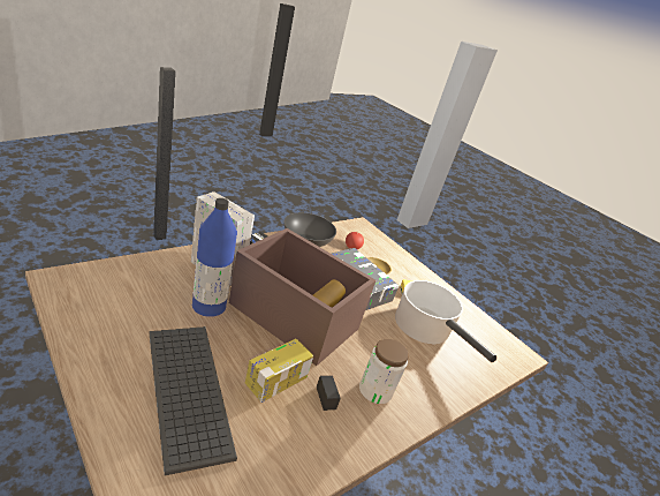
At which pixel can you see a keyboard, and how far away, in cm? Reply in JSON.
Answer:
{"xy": [189, 401], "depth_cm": 92.1}

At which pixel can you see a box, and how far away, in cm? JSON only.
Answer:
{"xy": [278, 369], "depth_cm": 97.4}

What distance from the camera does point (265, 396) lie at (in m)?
0.978

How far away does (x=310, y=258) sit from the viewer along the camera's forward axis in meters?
1.267

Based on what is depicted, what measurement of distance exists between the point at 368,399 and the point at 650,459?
1.836 m

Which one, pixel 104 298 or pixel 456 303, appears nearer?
pixel 104 298

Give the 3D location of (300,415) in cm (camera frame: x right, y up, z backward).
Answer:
(-6.4, -36.0, -97.9)

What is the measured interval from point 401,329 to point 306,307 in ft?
1.196

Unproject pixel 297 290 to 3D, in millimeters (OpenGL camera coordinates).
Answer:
(-75, -99, -1066)

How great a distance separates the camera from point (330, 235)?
5.261 ft

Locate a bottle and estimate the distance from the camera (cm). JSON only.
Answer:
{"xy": [214, 261], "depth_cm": 107.7}

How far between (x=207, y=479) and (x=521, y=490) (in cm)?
148.7

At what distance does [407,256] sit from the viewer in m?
1.673

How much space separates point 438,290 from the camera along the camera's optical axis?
138.3 centimetres

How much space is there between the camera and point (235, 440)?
0.893 m

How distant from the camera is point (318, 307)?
1046mm

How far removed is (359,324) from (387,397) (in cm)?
25.1

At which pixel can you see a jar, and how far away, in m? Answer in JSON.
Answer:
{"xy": [384, 370], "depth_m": 1.000}

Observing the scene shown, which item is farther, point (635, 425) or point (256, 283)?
point (635, 425)

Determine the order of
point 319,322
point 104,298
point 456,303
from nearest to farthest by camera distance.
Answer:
point 319,322 → point 104,298 → point 456,303

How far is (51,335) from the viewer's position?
3.272 ft
